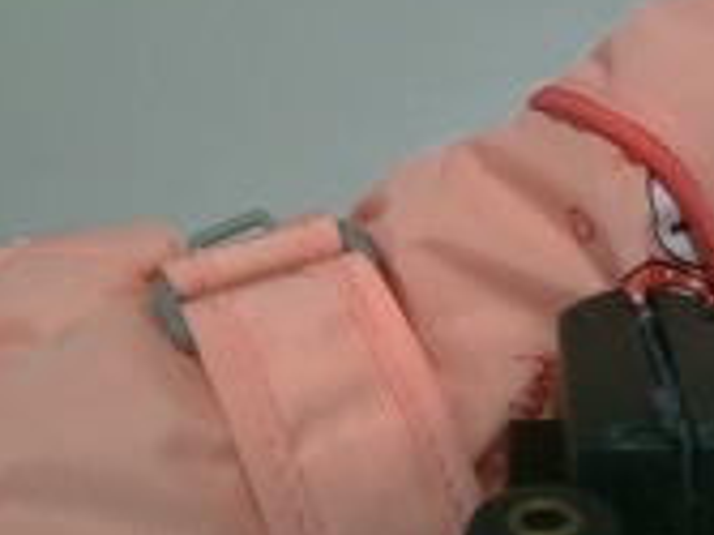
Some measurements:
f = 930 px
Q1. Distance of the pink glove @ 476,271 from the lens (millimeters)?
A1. 122

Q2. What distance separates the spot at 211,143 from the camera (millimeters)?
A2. 264

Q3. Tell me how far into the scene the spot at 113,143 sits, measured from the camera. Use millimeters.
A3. 249

